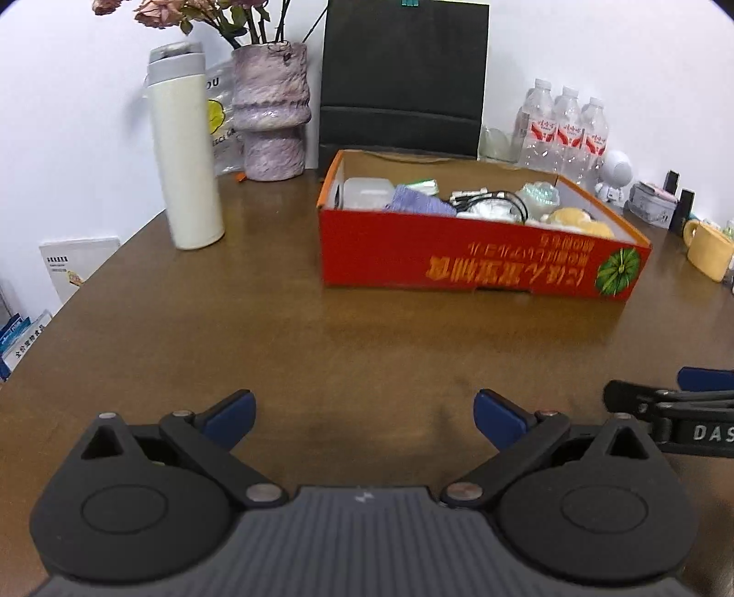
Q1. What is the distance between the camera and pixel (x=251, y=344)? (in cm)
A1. 23.0

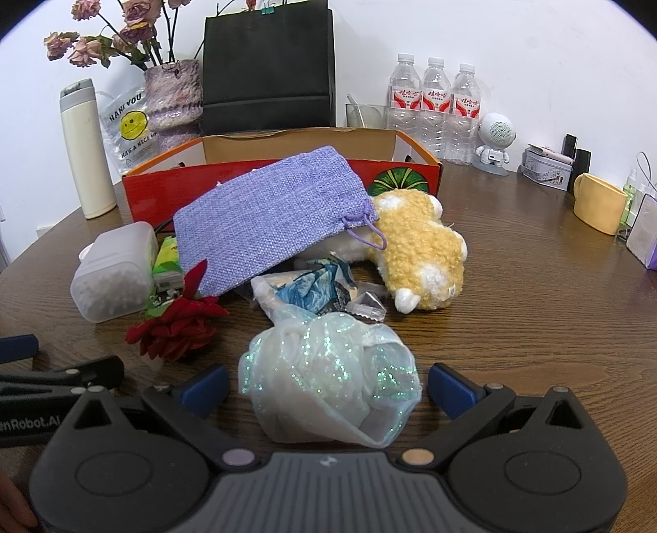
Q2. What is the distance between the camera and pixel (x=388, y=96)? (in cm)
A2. 51.0

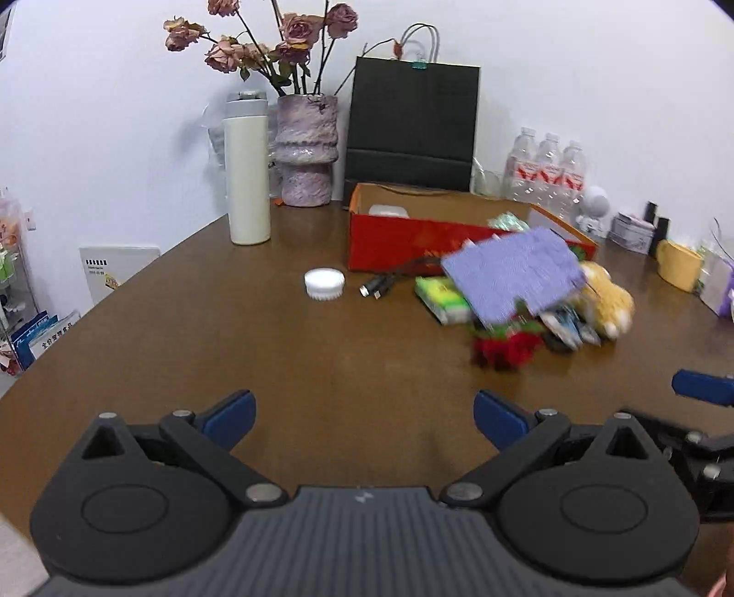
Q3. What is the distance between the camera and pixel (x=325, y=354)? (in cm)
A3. 26.7

